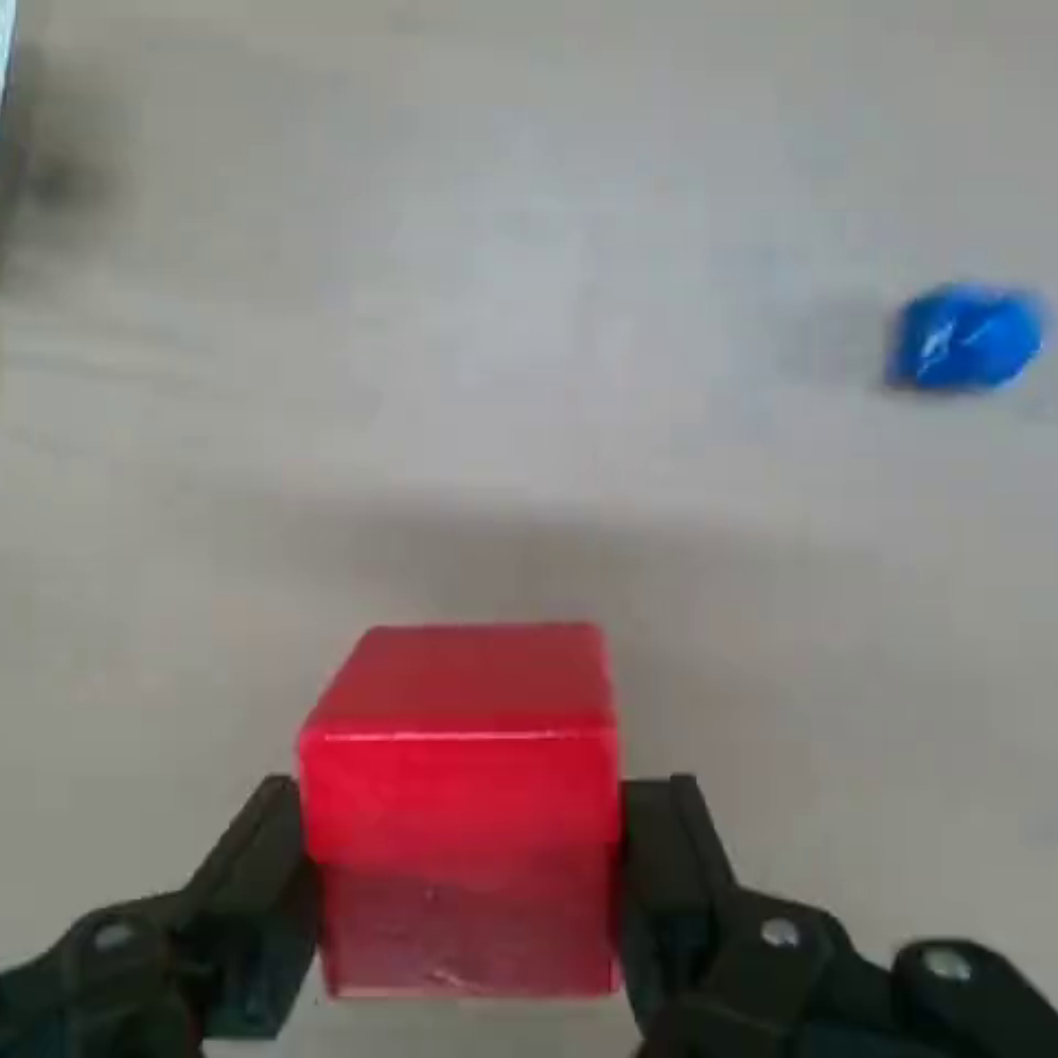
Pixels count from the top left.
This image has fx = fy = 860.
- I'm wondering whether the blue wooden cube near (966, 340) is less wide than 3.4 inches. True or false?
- True
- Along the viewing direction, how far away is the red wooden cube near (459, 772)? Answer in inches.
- 4.6 inches
